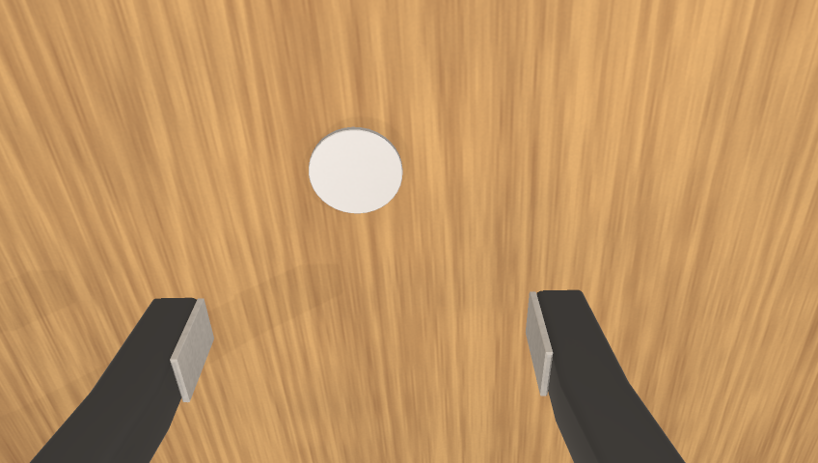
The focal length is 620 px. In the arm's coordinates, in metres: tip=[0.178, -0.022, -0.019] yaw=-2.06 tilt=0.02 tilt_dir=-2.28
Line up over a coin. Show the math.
Coin: pixel (355, 170)
Going straight down, the gripper lands at: (373, 198)
Error right in the image: about -0.004 m
Error up in the image: about 0.008 m
Image right, in the arm's axes = (cos(yaw), sin(yaw)) = (cos(-2.06), sin(-2.06)) = (-0.470, -0.883)
Image up, in the arm's axes = (-sin(yaw), cos(yaw)) = (0.883, -0.470)
Move = error right * image right + error up * image up = -0.004 * (-0.470, -0.883) + 0.008 * (0.883, -0.470) = (0.009, 0.000) m
Goal = tip + move = (0.178, -0.022) + (0.009, 0.000) = (0.187, -0.022) m
Distance to move = sqrt(0.009^2 + 0.000^2) = 0.009 m
Already lined up (within 0.02 m)? 0.009 < 0.02, so yes
